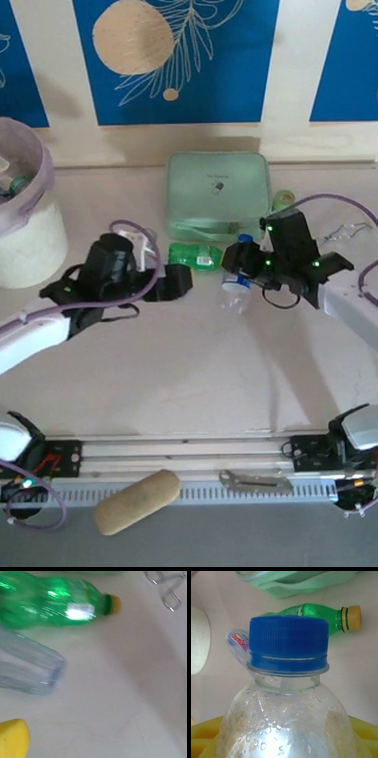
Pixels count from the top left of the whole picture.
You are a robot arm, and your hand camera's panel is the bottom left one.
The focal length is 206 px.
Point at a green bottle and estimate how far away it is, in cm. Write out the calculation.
Location: (46, 601)
Edges: (52, 577), (55, 626)
Size in the image = √((55 - 52)² + (626 - 577)²) = 49 px
Real size ≈ 5.5 cm
Distance = focal length · real size / size in the image = 206 · 5.5 / 49 = 23.1 cm
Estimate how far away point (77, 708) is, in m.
0.257
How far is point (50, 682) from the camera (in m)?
0.203
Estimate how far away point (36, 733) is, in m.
0.223
